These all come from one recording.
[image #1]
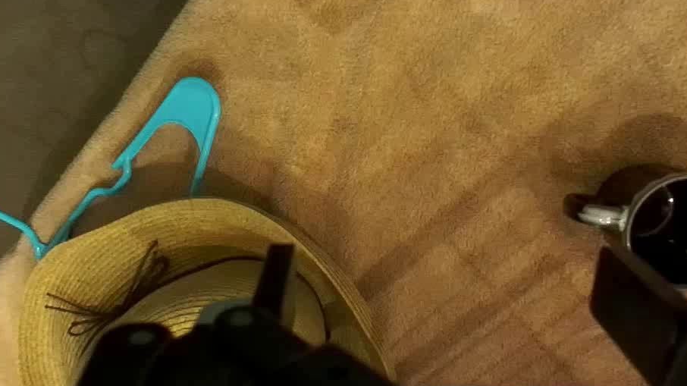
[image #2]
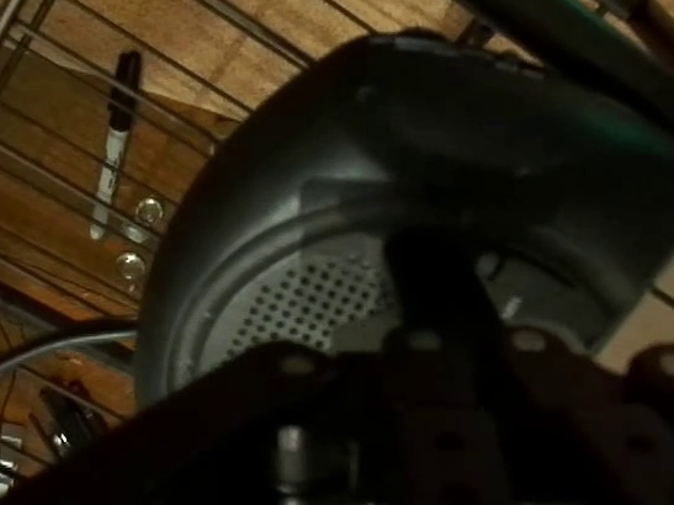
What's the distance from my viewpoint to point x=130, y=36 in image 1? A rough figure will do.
1.17 m
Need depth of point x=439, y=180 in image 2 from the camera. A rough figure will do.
0.17 m
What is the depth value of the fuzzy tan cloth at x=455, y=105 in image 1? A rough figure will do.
0.41 m
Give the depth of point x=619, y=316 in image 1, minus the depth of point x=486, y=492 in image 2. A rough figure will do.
0.05 m
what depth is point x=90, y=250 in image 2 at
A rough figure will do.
0.59 m
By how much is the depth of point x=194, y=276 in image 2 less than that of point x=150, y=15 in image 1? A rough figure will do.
0.98 m
